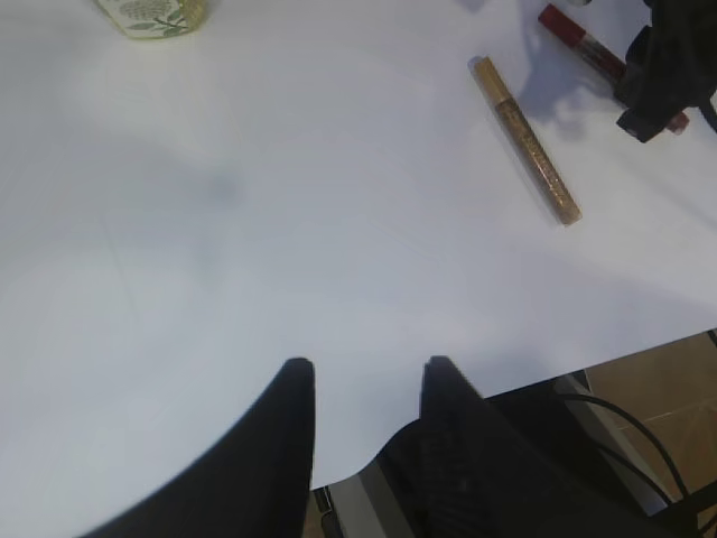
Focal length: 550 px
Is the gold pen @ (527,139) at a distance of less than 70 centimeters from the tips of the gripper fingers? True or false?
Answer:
true
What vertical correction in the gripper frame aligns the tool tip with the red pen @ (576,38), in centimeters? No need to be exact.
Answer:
7 up
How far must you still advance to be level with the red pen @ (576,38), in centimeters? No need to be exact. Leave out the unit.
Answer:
31
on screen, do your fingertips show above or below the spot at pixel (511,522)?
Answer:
above
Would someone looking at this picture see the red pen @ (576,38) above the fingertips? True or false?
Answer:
true
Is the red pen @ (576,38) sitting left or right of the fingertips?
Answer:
right
